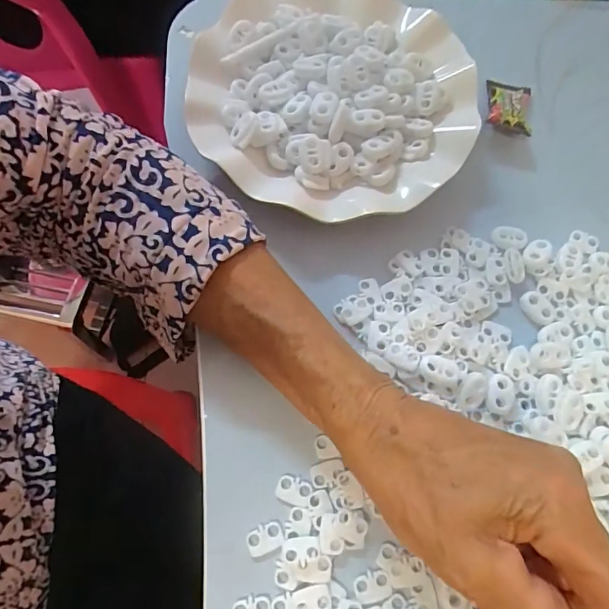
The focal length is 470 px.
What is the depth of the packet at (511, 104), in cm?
32.2
